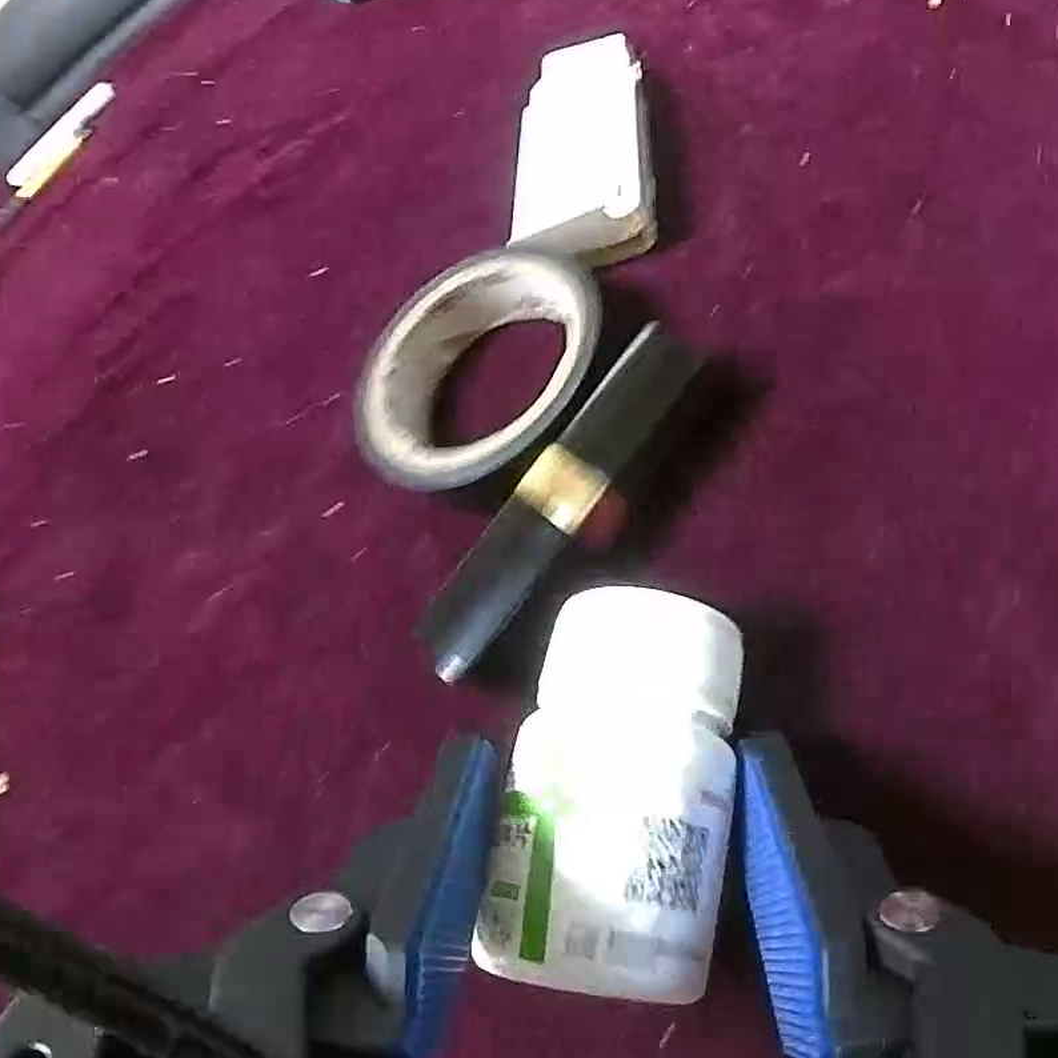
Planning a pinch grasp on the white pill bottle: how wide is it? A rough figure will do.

~31 millimeters

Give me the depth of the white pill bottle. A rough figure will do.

~106 millimeters

